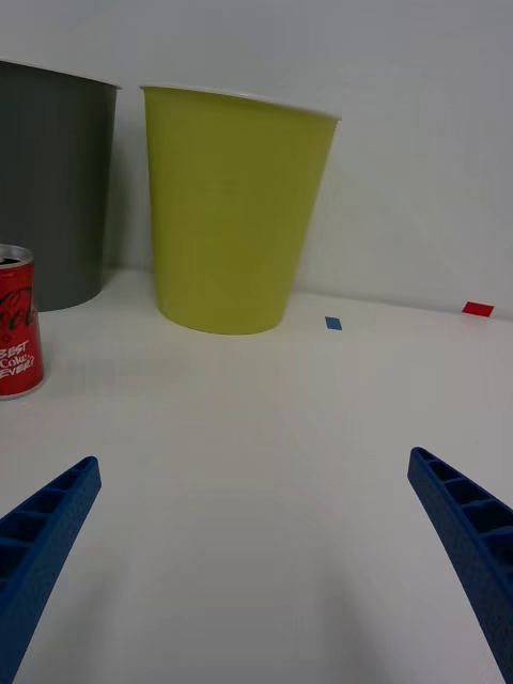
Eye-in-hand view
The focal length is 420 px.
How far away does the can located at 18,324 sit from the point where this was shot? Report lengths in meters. Approx. 0.288 m.
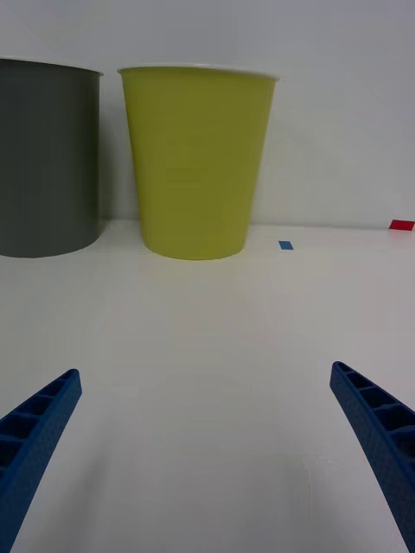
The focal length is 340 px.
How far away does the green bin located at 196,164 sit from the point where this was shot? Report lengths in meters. Approx. 0.405 m.
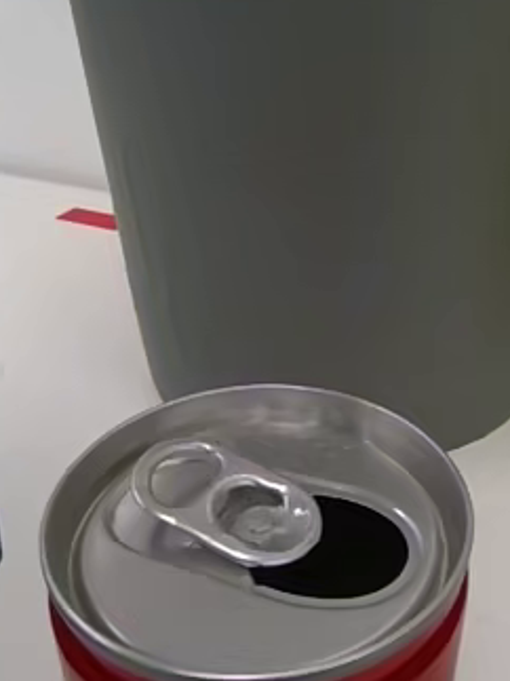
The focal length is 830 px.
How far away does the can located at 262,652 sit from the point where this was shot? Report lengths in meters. Approx. 0.087 m.
